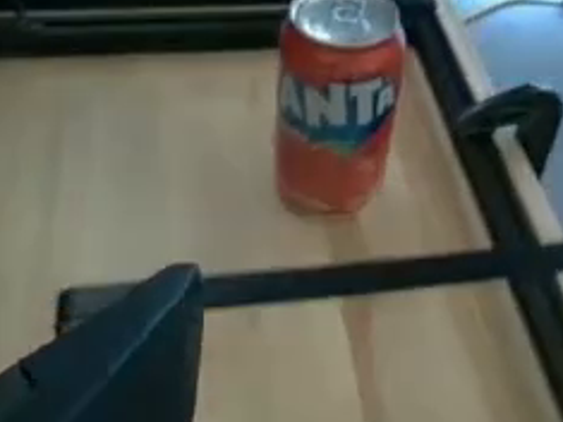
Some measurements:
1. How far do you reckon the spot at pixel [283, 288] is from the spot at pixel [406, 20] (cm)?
Around 41.1cm.
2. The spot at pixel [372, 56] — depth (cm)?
Around 37.1cm.
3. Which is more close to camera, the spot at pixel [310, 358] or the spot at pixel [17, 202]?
The spot at pixel [310, 358].
